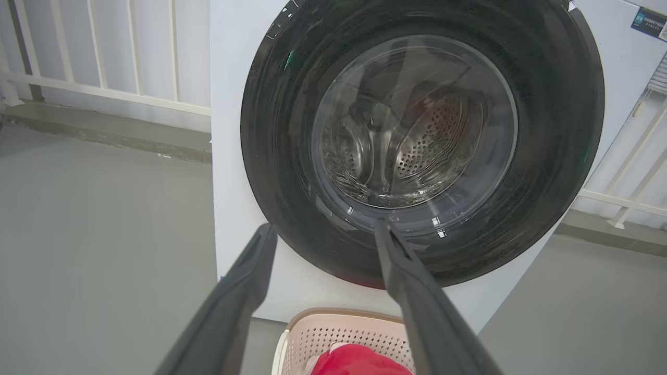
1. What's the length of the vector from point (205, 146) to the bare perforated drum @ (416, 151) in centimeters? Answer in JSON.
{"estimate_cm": 93.1}
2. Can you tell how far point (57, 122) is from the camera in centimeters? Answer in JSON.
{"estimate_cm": 97.3}
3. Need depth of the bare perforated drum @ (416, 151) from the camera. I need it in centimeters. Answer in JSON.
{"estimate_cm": 39.2}
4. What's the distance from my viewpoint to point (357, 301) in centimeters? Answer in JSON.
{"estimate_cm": 49.5}
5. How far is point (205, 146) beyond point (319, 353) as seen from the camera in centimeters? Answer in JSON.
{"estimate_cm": 56.6}
